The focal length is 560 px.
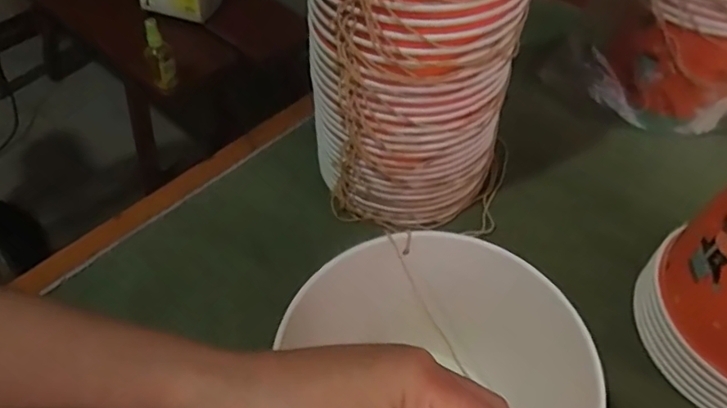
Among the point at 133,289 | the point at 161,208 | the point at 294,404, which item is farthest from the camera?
the point at 161,208

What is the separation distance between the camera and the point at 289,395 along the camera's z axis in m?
0.217

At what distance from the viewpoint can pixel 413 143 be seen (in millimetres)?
445

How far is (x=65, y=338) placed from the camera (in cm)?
25.1

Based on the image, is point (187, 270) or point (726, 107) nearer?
point (187, 270)

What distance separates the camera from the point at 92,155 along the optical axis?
62.76 inches

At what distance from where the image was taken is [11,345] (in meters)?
0.256

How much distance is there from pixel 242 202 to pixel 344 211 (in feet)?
0.316

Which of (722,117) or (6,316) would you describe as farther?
(722,117)

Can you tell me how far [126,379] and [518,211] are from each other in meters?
0.391

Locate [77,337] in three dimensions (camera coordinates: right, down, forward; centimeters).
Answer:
(-13.0, 6.0, 25.1)

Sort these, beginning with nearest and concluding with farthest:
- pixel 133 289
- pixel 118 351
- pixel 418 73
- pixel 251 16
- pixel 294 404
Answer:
pixel 294 404 < pixel 118 351 < pixel 418 73 < pixel 133 289 < pixel 251 16

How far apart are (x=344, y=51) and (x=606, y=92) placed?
0.321 m

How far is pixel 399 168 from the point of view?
46.6cm

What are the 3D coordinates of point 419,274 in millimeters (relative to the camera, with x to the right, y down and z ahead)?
(34, 43, 350)

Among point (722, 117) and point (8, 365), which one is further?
point (722, 117)

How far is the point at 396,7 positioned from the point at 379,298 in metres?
0.184

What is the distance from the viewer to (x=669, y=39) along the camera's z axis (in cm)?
51.5

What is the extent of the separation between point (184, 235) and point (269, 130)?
15.8 centimetres

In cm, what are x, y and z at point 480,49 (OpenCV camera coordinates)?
(8.2, -10.8, 39.5)

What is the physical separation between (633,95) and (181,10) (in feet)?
2.687

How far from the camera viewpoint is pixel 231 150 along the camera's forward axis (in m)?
0.581

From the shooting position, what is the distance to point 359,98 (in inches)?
16.46
